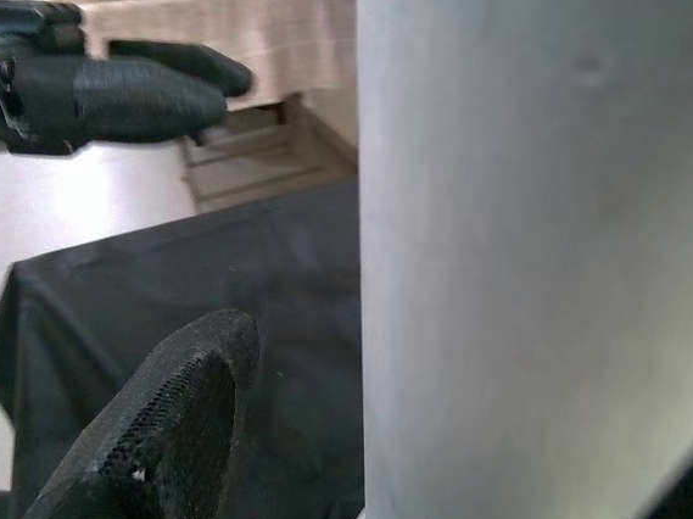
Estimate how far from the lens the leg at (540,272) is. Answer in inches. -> 1.8
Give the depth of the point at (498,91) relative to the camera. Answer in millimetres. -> 41
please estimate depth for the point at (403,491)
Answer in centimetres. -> 7.1
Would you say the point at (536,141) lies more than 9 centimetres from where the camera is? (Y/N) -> N
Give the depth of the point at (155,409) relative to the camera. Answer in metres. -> 0.066
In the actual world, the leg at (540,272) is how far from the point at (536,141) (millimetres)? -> 12
